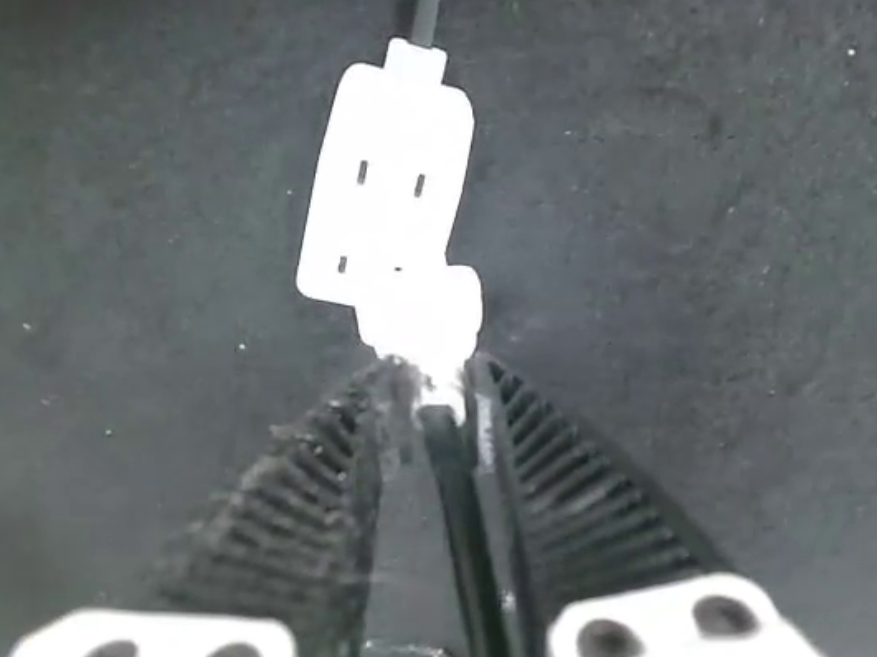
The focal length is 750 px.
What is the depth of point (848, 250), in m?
0.191
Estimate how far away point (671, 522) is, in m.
0.090
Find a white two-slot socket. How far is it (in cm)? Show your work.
Position in the image: (393, 155)
Opposite edges: (320, 161), (460, 190)
Span in the image = √((460 − 320)² + (190 − 161)²) = 143 px
True span ≈ 3.2 cm
Distance from the camera = focal length × true span / span in the image = 750 × 3.2 / 143 = 16.8 cm
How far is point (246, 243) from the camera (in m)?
0.174
